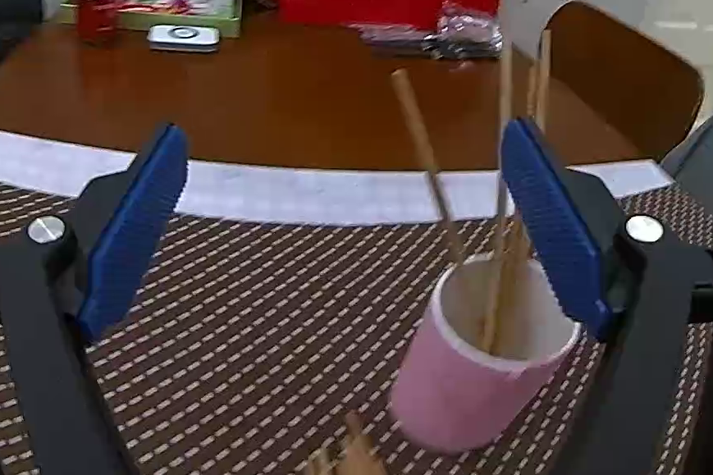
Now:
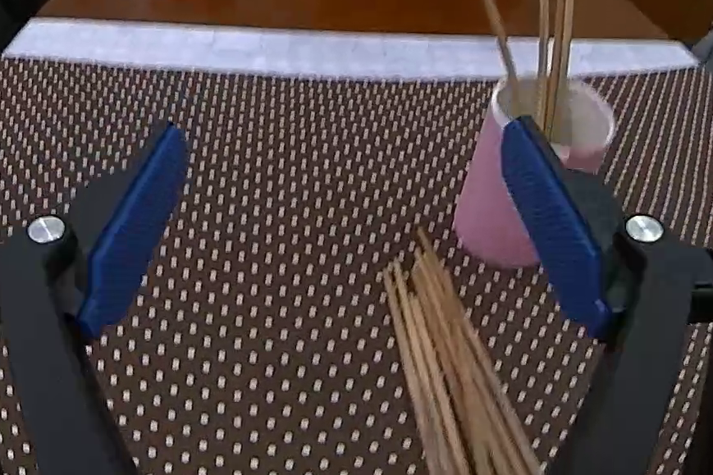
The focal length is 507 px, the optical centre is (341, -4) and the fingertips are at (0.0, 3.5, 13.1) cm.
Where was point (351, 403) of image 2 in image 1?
out of view
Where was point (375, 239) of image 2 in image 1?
[298, 422]
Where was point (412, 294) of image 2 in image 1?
out of view
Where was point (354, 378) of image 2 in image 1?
out of view
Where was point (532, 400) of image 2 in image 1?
out of view
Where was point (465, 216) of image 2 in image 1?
[404, 395]
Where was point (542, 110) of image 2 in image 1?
[496, 297]
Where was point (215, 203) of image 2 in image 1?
[122, 369]
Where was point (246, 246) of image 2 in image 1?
[153, 423]
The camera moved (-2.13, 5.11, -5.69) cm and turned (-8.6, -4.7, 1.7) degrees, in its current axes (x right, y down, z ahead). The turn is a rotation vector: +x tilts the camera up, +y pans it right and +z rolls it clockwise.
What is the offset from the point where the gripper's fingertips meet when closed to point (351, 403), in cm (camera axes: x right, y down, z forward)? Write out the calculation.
In image 1: out of view, so can't triangulate
Depth ≈ 20.1 cm
Right of the camera ≈ 0.5 cm
Down from the camera ≈ 21.3 cm
From the fingertips = (right, down, depth) − fingertips = (0.5, 21.3, 20.1) − (0.0, 3.5, 13.1) = (0.5, 17.8, 7.0) cm
Would the fingertips close on that exact spot? no
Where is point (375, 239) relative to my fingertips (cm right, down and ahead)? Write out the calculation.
In image 1: (298, 422)
Lens distortion: too large to triangulate
Depth ≈ 30.9 cm
Right of the camera ≈ 2.3 cm
Down from the camera ≈ 16.2 cm
From the fingertips = (right, down, depth) − fingertips = (2.3, 16.2, 30.9) − (0.0, 3.5, 13.1) = (2.3, 12.7, 17.8) cm
Would the fingertips close on that exact spot? no
